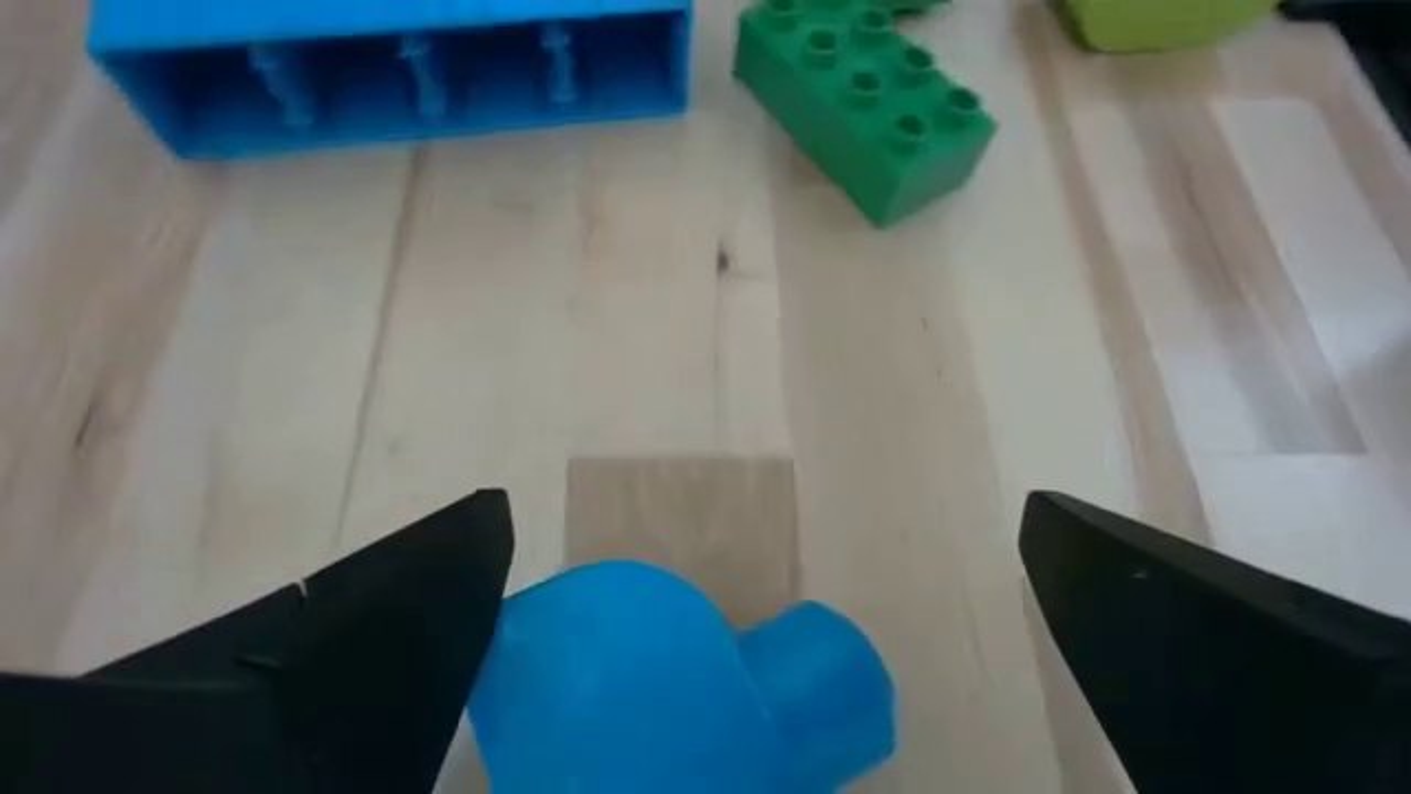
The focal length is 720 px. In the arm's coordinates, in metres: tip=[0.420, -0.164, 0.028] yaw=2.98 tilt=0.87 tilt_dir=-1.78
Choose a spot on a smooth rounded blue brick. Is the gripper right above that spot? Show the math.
Smooth rounded blue brick: at (660, 684)
Spot straight below the gripper: (752, 591)
Error right in the image ≈ -0.017 m
Error up in the image ≈ -0.023 m
Image right, in the arm's axes = (cos(yaw), sin(yaw)) = (cos(2.98), sin(2.98)) = (-0.987, 0.161)
Image up, in the arm's axes = (-sin(yaw), cos(yaw)) = (-0.161, -0.987)
Move = error right × image right + error up × image up = -0.017 × (-0.987, 0.161) + (-0.023) × (-0.161, -0.987) = (0.020, 0.020) m
New position = tip + move = (0.420, -0.164) + (0.020, 0.020) = (0.440, -0.144) m
Length of the move = √(0.020² + 0.020²) = 0.028 m
Lined up (within 0.02 m)? 0.028 ≥ 0.02, so no
